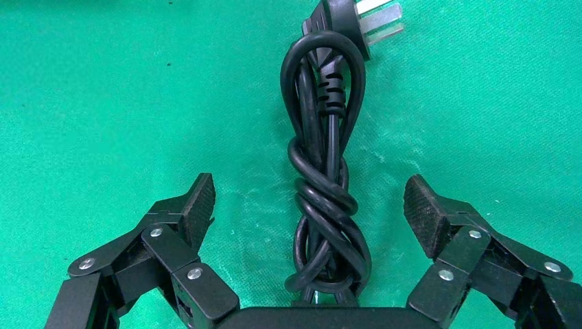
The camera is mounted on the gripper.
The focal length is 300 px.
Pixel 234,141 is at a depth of 0.169 metres.
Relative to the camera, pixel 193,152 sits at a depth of 0.171 metres.
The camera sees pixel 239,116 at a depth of 0.167 metres.
